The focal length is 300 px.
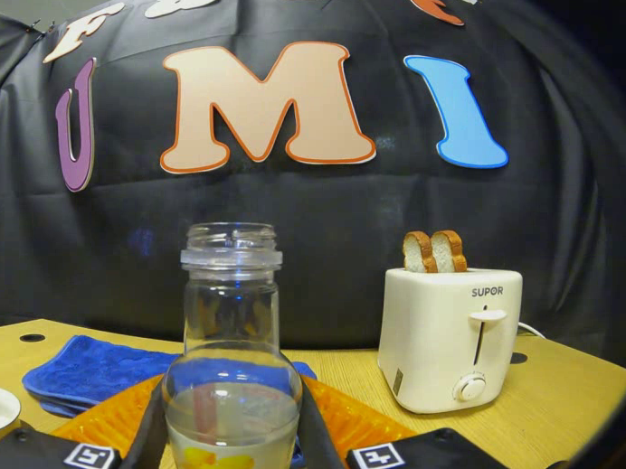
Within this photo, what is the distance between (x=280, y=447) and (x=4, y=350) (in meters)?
0.534

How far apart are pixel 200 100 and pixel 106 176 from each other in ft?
0.801

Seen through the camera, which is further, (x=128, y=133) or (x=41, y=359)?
(x=128, y=133)

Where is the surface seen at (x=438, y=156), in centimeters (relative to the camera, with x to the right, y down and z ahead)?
(22.2, -15.0, 44.6)

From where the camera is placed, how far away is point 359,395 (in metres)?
0.296

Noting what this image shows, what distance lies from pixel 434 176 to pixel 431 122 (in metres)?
0.115

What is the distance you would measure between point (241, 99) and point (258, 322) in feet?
1.513

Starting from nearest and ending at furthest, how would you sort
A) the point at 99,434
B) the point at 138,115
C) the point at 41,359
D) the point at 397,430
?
the point at 99,434, the point at 397,430, the point at 41,359, the point at 138,115

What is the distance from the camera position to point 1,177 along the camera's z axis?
41.0cm

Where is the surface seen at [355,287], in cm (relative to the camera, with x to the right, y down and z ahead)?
(7.0, 9.4, 44.9)

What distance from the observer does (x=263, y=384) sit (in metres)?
0.090

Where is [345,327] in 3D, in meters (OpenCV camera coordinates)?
(0.060, 0.172, 0.455)

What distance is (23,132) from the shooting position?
1.419 ft

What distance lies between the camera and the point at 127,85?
0.432m

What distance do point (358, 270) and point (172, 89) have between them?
1.639ft

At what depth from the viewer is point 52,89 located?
0.437 m

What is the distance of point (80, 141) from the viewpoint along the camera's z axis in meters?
0.394

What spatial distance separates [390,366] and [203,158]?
443 millimetres

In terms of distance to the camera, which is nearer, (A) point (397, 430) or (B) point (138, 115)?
(A) point (397, 430)

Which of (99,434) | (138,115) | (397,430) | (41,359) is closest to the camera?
(99,434)

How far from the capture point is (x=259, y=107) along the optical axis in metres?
0.435

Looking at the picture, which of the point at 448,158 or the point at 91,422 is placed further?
the point at 448,158

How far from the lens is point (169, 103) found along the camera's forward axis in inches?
17.04
